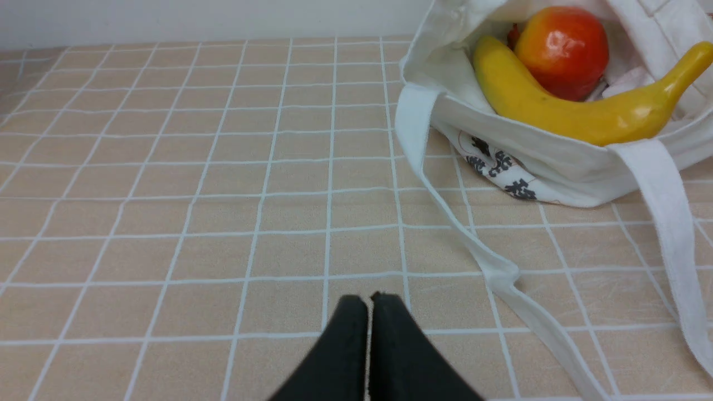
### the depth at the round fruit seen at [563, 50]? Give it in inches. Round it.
Roughly 15 in.

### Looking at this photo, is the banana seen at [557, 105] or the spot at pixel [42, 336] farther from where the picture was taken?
It would be the banana seen at [557, 105].

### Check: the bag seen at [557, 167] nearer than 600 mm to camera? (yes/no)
Yes

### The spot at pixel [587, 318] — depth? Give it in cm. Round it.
The depth is 27 cm.

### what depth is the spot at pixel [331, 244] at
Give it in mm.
That's 310 mm.

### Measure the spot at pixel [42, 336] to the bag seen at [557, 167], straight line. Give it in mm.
Roughly 303 mm in a straight line.

